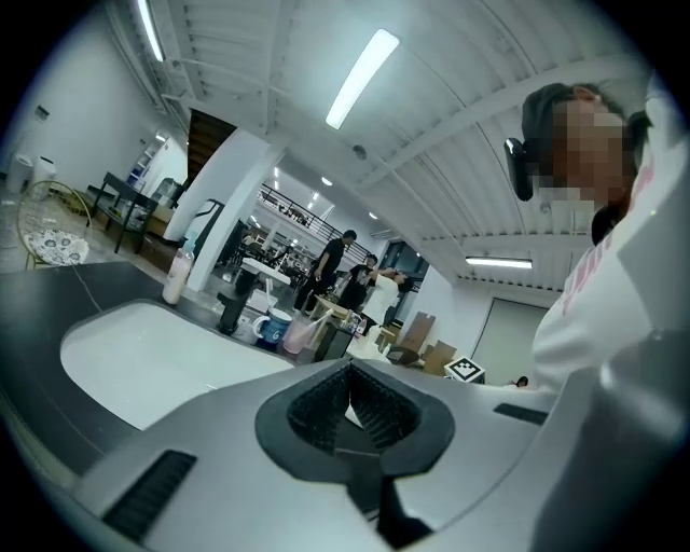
The spot at (259, 356) lies at roughly 1 ft from the camera.
Taking the spot at (280, 345) as the reference, the spot at (447, 301) is farther away by 12 ft.
Of the spot at (306, 223) and the spot at (412, 162), nearest the camera position is the spot at (412, 162).
From the viewpoint of this photo, the spot at (471, 238) is 8 ft away.
